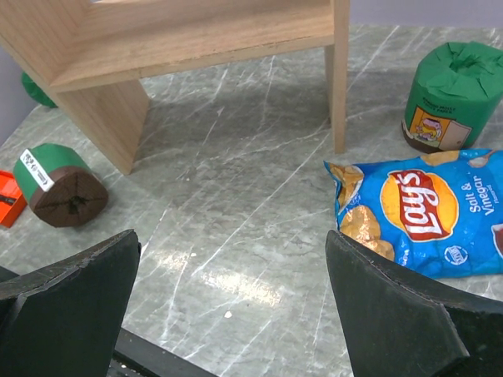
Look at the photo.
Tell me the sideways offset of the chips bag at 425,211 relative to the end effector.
Best guess: 9.5 in to the right.
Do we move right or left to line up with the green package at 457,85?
Right.
